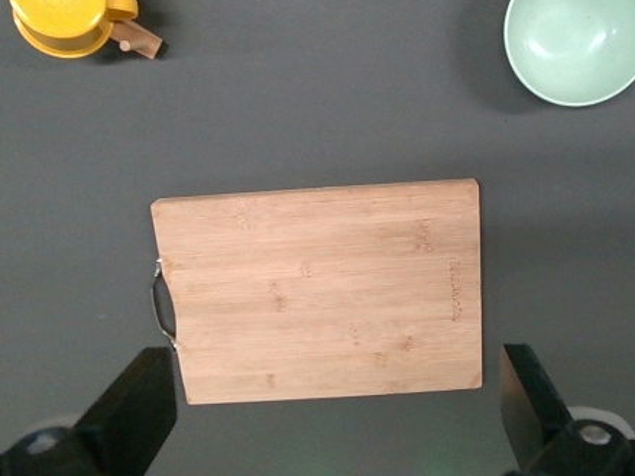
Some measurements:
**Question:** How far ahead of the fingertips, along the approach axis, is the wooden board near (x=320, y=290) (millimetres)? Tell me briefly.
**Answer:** Around 415 mm to go.

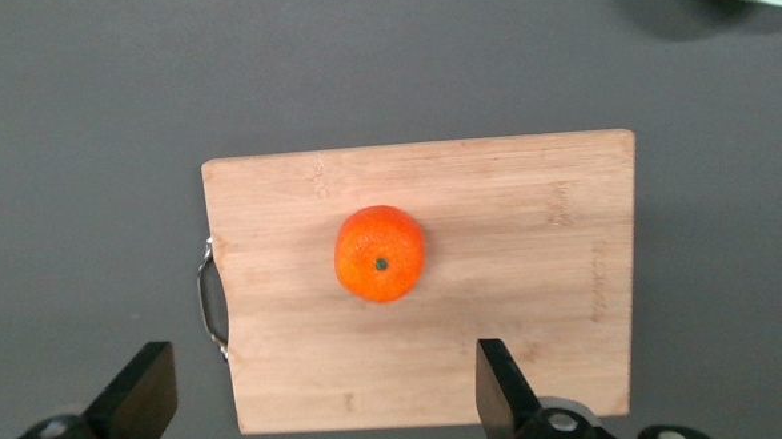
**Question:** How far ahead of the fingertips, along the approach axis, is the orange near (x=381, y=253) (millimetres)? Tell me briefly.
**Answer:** Around 188 mm to go.

